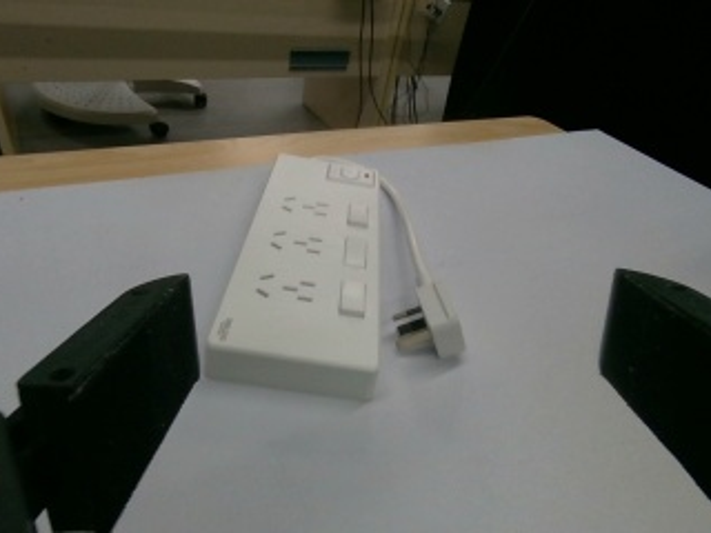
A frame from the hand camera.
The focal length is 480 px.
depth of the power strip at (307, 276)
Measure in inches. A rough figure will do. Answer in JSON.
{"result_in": 11}
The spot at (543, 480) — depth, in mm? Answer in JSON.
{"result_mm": 231}
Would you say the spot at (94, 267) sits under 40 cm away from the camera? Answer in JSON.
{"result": true}
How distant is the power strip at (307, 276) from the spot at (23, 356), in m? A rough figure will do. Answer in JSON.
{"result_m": 0.15}
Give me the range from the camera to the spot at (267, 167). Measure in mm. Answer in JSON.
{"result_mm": 425}
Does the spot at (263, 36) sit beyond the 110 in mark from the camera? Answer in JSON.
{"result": false}
